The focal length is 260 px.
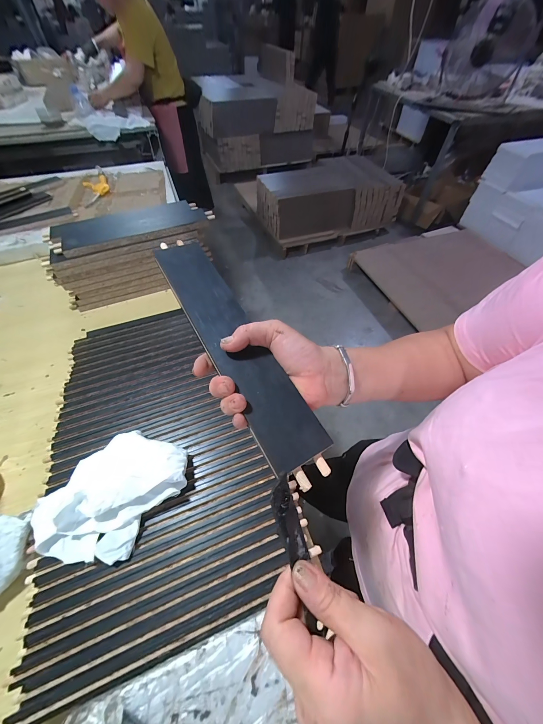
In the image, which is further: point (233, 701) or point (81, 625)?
point (81, 625)

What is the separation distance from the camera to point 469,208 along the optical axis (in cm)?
203.7

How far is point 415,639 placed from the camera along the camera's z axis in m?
0.160

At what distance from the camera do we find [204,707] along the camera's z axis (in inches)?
9.04

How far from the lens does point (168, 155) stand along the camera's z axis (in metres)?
1.741

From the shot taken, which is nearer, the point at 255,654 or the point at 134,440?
the point at 255,654

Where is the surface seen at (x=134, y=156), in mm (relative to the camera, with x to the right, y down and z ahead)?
(-997, -1493, 1926)

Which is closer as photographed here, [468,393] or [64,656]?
[468,393]

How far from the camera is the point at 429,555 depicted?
0.791 ft

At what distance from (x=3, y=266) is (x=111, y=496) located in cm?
72.4

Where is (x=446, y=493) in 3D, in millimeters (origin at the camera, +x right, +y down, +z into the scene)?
(144, 108, 217)

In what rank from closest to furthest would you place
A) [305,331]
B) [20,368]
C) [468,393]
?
[468,393], [20,368], [305,331]

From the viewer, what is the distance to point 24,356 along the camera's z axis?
1.739ft

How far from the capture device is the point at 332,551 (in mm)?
1008

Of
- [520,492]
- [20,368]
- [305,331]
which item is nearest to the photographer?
[520,492]

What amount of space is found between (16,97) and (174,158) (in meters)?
0.878

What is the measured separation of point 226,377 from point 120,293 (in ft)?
1.668

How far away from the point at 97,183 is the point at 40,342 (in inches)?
29.90

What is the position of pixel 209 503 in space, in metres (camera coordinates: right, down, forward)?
(-0.077, 0.177, 0.331)

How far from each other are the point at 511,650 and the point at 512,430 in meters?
0.130

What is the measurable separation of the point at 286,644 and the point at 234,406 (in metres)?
0.147

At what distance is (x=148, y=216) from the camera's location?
59.1 centimetres

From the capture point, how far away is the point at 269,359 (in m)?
0.258
